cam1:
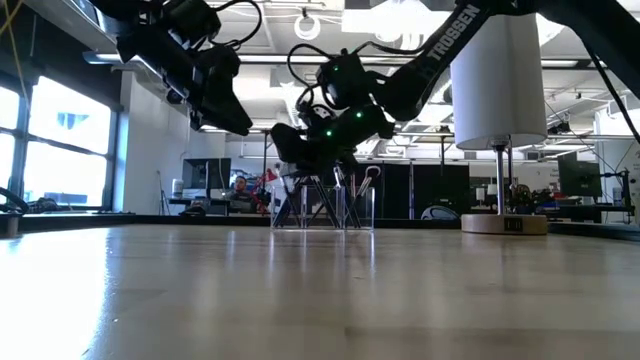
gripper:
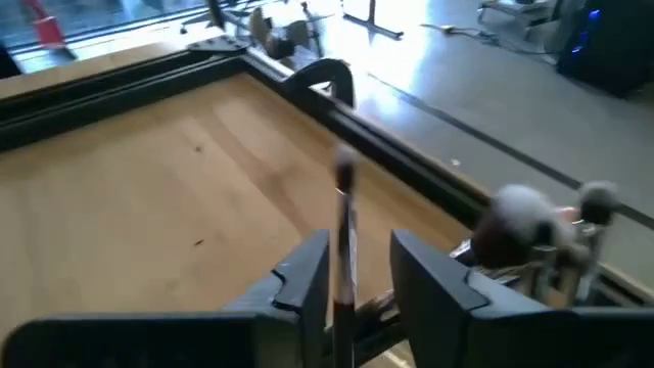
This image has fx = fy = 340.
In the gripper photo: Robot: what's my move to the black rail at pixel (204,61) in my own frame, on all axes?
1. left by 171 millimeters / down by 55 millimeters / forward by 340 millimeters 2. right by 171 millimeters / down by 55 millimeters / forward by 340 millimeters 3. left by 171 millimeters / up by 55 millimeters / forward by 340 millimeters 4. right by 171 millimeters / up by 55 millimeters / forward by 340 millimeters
3
